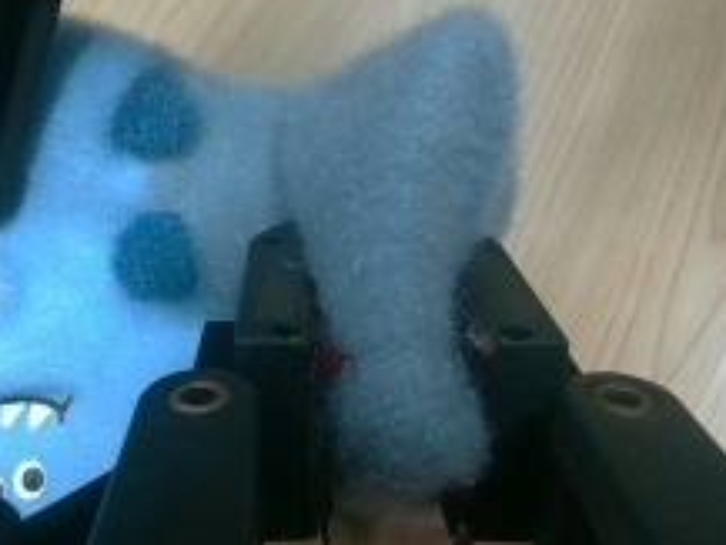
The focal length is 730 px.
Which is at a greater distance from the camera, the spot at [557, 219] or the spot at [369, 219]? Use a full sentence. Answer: Of the spot at [557, 219] and the spot at [369, 219], the one farther from the camera is the spot at [557, 219].
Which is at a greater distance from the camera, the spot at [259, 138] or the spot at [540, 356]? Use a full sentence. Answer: Of the spot at [259, 138] and the spot at [540, 356], the one farther from the camera is the spot at [259, 138].
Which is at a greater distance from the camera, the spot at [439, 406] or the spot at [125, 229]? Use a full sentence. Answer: Of the spot at [439, 406] and the spot at [125, 229], the one farther from the camera is the spot at [125, 229].
